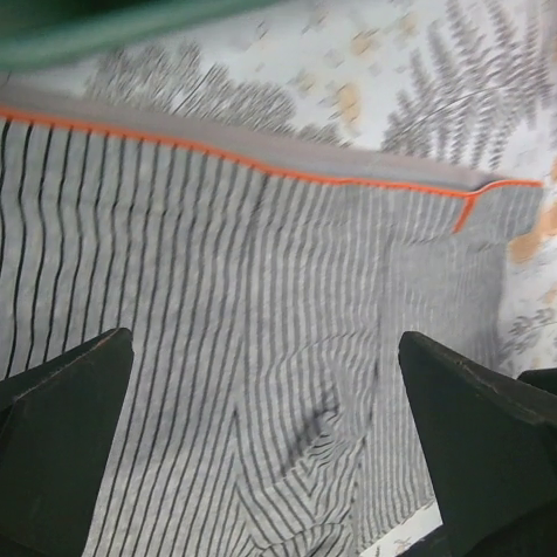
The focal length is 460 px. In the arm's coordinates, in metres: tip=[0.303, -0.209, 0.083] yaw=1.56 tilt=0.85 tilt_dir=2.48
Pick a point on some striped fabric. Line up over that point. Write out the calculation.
Striped fabric: at (267, 289)
Going straight down, the gripper lands at: (187, 299)
Error right in the image ~ 0.040 m
Error up in the image ~ -0.001 m
Image right, in the arm's axes = (cos(yaw), sin(yaw)) = (cos(1.56), sin(1.56)) = (0.011, 1.000)
Image up, in the arm's axes = (-sin(yaw), cos(yaw)) = (-1.000, 0.011)
Move = error right * image right + error up * image up = 0.040 * (0.011, 1.000) + (-0.001) * (-1.000, 0.011) = (0.001, 0.040) m
Goal = tip + move = (0.303, -0.209) + (0.001, 0.040) = (0.304, -0.169) m
Length of the move = sqrt(0.001**2 + 0.040**2) = 0.040 m
Lined up before moving (within 0.02 m)? 0.040 >= 0.02, so no
